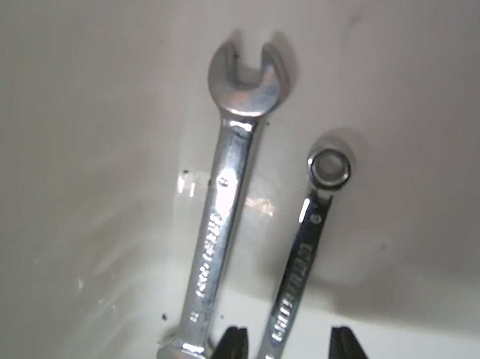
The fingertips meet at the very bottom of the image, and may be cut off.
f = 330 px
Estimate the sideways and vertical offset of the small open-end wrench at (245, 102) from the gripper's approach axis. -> Move the gripper 1.0 centimeters left and 6.2 centimeters up.
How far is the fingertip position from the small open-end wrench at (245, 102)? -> Close to 6.6 centimeters.
